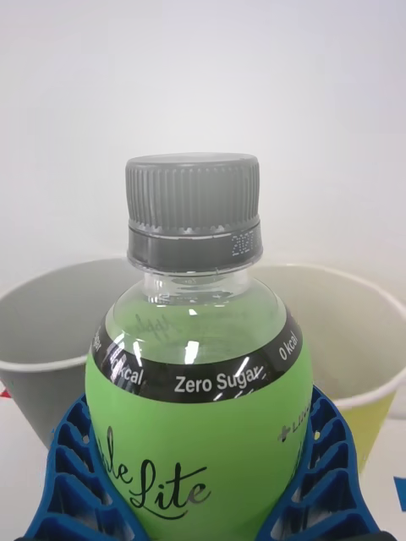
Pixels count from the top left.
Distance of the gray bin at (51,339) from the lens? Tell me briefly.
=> About 15.8 inches.
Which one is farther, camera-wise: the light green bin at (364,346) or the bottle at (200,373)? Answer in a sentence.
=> The light green bin, it's more distant.
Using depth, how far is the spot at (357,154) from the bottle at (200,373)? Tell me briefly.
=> Just about 12.7 inches.
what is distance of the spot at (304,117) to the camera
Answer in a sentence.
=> The camera is 12.6 inches from the spot at (304,117).
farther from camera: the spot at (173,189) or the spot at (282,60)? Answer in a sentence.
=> The spot at (282,60) is further away.
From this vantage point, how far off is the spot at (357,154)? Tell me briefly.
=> About 12.8 inches.
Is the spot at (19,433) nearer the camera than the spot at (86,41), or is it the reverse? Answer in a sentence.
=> The nearer one is the spot at (86,41).
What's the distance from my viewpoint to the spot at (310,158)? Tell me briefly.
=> Maybe 13.2 inches.
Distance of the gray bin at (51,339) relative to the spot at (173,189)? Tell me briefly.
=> 15.1 inches or so.
